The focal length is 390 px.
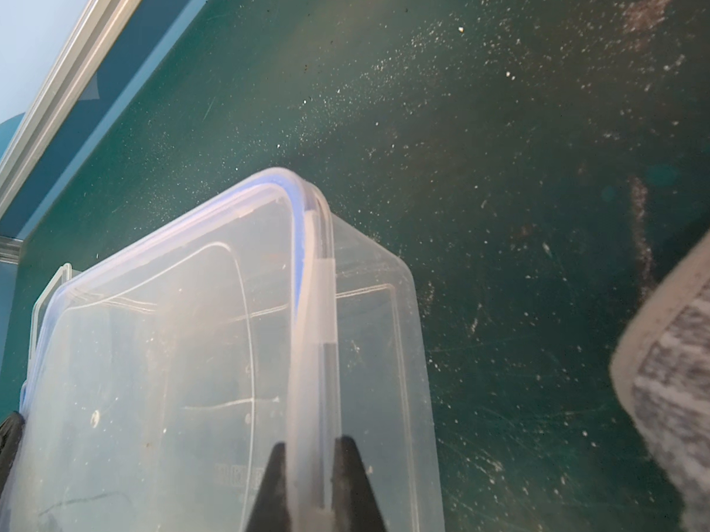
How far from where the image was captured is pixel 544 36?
0.549ft

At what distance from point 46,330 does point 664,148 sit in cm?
31.1

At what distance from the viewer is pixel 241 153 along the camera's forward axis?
0.271 metres

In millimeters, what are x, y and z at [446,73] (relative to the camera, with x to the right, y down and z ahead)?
(41, -85, 189)

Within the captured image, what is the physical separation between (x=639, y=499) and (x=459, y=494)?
0.053m

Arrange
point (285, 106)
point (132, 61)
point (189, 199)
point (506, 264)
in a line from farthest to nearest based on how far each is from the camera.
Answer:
point (132, 61) → point (189, 199) → point (285, 106) → point (506, 264)

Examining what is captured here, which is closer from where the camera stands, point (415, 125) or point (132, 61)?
point (415, 125)

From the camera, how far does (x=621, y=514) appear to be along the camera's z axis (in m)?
0.132

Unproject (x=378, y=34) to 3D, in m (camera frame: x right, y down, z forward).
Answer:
(0.011, -0.121, 0.218)

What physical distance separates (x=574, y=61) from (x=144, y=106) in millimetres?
390

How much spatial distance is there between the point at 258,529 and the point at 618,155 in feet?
0.498

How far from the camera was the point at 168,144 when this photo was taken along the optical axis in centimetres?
34.0

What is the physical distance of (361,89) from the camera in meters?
0.218

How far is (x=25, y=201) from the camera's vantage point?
534mm

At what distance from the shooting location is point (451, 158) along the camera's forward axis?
180 millimetres

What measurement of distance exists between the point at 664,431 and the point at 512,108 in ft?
0.375

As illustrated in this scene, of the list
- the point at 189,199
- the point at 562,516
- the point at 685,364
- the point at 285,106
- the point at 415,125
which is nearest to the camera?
the point at 685,364

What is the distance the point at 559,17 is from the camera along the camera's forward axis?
16.5 cm

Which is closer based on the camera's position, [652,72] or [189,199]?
[652,72]

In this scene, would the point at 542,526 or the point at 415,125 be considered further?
the point at 415,125

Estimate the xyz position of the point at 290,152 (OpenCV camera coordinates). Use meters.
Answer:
(-0.042, -0.067, 0.242)

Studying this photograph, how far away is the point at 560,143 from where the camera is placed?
157mm
